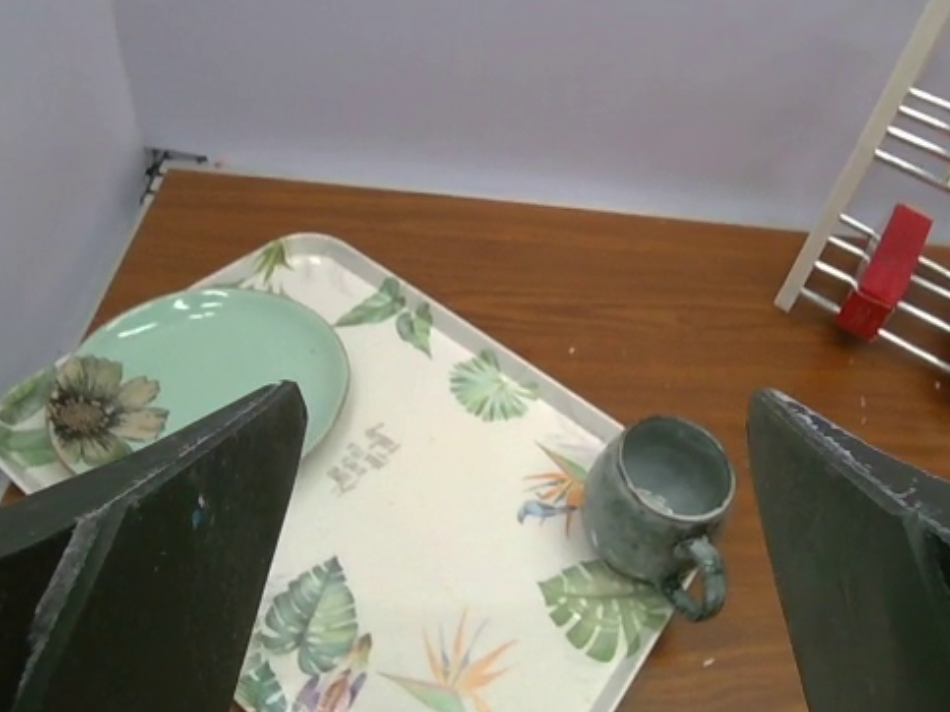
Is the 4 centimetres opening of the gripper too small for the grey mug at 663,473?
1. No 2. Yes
2

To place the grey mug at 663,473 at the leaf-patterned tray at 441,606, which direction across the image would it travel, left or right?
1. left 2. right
1

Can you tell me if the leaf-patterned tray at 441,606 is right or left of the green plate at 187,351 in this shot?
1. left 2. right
2

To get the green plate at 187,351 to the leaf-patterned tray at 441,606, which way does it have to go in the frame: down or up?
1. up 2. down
2

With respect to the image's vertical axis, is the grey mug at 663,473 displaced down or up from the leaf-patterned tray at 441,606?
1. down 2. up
2

